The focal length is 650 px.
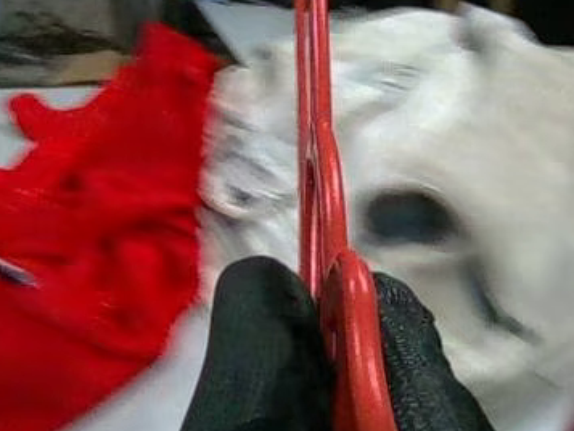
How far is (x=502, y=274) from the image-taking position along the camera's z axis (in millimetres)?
286

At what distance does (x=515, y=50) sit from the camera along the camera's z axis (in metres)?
0.394

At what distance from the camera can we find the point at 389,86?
431 mm

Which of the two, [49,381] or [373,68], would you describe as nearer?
[49,381]

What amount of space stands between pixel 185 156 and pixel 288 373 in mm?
348

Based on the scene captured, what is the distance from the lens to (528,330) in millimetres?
280

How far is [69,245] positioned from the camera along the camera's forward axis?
0.342 meters

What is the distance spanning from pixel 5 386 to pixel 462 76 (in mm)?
319

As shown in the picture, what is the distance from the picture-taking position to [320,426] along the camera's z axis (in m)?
0.063

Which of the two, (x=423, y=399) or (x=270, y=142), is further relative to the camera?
(x=270, y=142)

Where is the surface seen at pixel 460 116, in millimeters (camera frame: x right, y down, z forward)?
(98, -56, 373)

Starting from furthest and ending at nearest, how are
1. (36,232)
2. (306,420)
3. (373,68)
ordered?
1. (373,68)
2. (36,232)
3. (306,420)

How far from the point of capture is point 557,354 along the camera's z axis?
286mm

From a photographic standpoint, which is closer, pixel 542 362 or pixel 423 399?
pixel 423 399

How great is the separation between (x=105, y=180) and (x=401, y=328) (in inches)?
13.14

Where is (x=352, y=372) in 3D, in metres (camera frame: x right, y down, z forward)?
(0.007, 0.016, 0.065)

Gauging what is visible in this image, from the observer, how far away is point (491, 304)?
0.954 ft

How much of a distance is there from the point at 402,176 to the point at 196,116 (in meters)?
0.152

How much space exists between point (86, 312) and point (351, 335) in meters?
0.239

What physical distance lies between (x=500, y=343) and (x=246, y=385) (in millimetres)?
238

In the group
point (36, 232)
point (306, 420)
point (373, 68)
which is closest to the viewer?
point (306, 420)

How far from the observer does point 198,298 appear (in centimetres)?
34.1

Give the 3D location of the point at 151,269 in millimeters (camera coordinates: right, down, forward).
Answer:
(-71, 29, 337)
